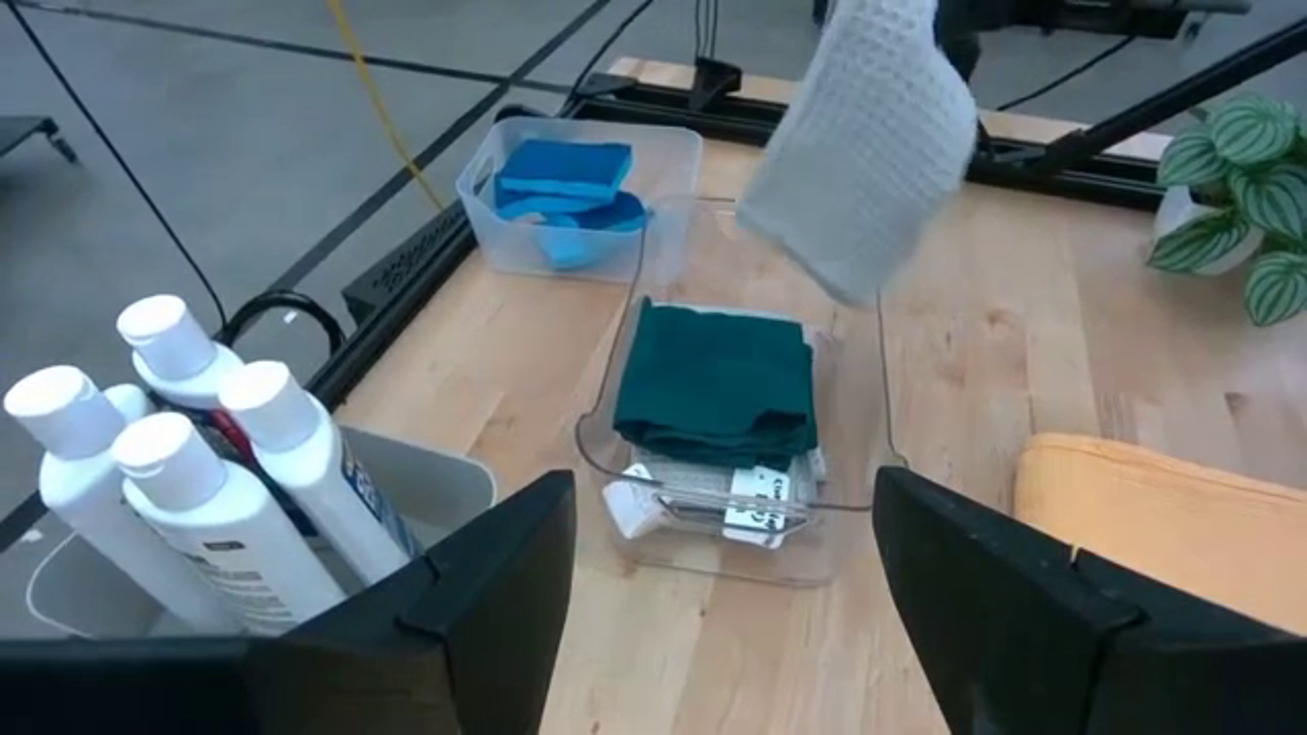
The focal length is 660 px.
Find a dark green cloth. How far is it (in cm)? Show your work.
Position in the image: (715, 397)
Edge pixels: (623, 373), (811, 402)
Span in pixels = √((811 − 623)² + (402 − 373)²) = 190 px
True span ≈ 11.9 cm
Depth = focal length × true span / span in pixels = 660 × 11.9 / 190 = 41.3 cm
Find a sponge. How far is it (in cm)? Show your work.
Position in the image: (552, 166)
Edge pixels: (504, 167), (628, 173)
Span in pixels = √((628 − 504)² + (173 − 167)²) = 124 px
True span ≈ 11.3 cm
Depth = focal length × true span / span in pixels = 660 × 11.3 / 124 = 60.1 cm
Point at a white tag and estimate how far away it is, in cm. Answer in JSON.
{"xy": [760, 482], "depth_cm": 40.9}
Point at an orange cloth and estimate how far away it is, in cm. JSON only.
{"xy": [1195, 523], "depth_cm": 39.2}
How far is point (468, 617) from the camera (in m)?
0.063
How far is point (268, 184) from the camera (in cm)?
226.1
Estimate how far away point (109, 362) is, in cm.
166.9
